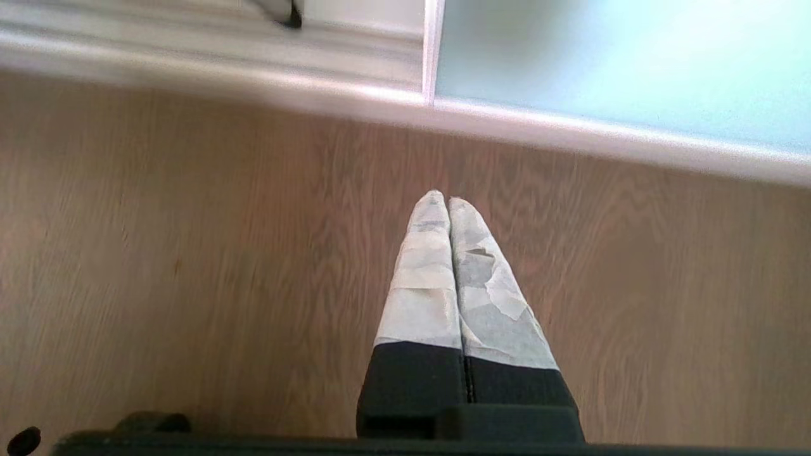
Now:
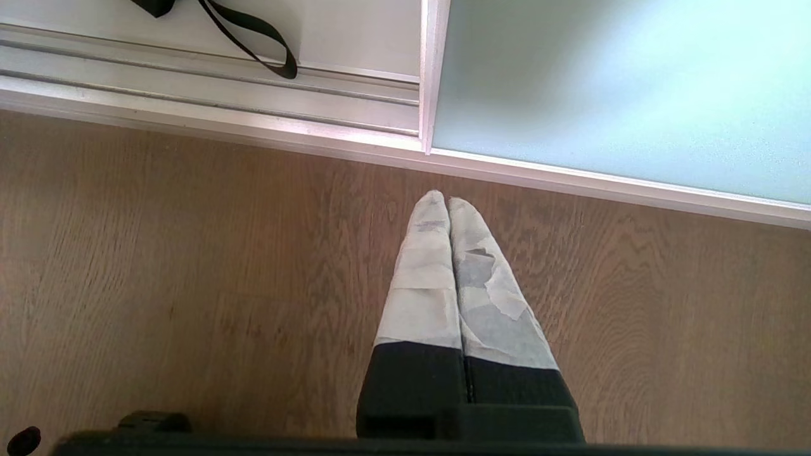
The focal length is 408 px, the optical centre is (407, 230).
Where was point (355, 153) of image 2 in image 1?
[358, 108]
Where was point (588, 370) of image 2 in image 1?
[590, 324]
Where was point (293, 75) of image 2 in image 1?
[297, 25]
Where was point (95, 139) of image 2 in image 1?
[100, 97]
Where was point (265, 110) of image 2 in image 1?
[269, 63]
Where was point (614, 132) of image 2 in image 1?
[616, 64]
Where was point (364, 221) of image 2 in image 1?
[368, 178]
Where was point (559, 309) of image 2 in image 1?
[560, 264]
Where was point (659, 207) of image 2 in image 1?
[660, 163]
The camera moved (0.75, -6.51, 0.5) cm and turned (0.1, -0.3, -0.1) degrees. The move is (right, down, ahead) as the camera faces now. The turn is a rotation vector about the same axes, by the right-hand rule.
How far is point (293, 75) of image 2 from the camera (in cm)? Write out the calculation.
In image 1: (297, 25)
Lens distortion: small
With the camera's turn undone = (297, 25) rotated by (-0.1, 0.3, 0.1) degrees = (300, 26)
Shift in y = 26 - 75 = -49 px
Pixels from centre = 26 - 230 = -204 px
Depth = (focal length * move down - pixels from centre * move ahead) / shift = (408 * (-6.51) - (-204) * 0.5) / (-49) = (-2656.08 - (-102)) / (-49) = -2554.08 / (-49) = 52.1 cm
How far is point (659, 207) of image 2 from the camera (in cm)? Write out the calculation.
In image 1: (660, 163)
Lens distortion: small
With the camera's turn undone = (660, 163) rotated by (-0.1, 0.3, 0.1) degrees = (663, 164)
Shift in y = 164 - 207 = -43 px
Pixels from centre = 164 - 230 = -66 px
Depth = (focal length * move down - pixels from centre * move ahead) / shift = (408 * (-6.51) - (-66) * 0.5) / (-43) = (-2656.08 - (-33)) / (-43) = -2623.08 / (-43) = 61.0 cm
